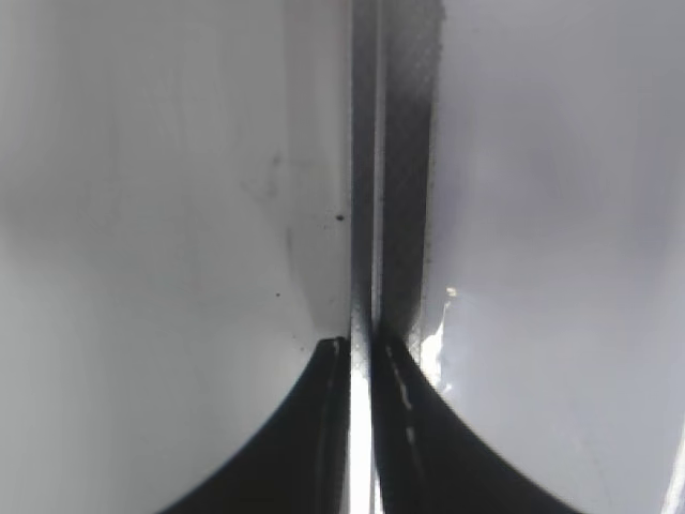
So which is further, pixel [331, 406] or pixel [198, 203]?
pixel [198, 203]

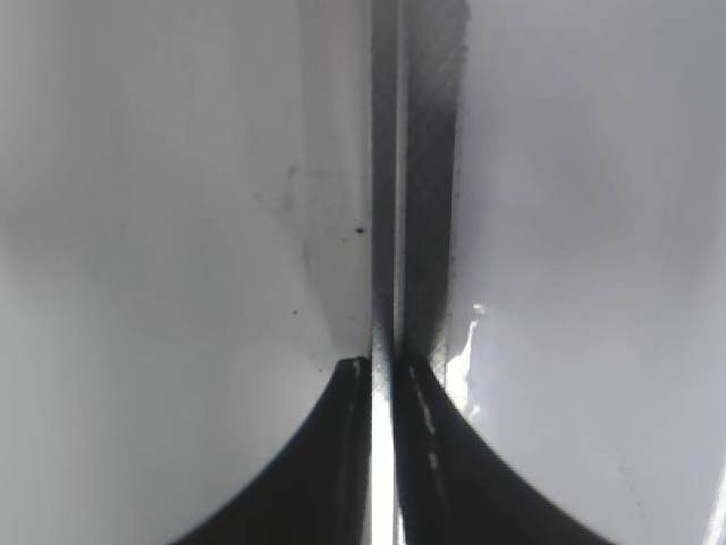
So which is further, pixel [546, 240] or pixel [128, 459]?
pixel [128, 459]

